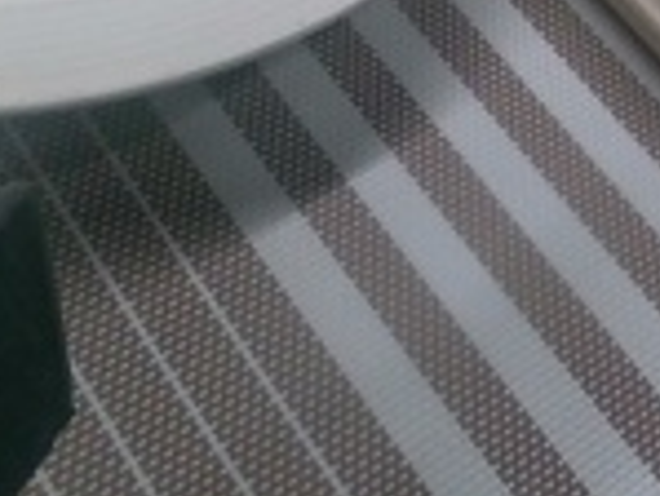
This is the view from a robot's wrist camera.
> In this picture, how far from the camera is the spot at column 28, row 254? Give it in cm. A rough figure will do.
9 cm
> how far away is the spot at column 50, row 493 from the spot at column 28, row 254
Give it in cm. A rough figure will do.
9 cm
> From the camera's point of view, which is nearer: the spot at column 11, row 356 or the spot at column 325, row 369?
The spot at column 11, row 356
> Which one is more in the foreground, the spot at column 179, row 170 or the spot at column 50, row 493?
The spot at column 50, row 493
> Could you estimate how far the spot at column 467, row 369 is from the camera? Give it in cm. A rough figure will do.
17 cm
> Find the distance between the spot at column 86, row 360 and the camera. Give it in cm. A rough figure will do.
17 cm
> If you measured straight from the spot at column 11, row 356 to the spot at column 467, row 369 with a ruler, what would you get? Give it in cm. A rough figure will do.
10 cm
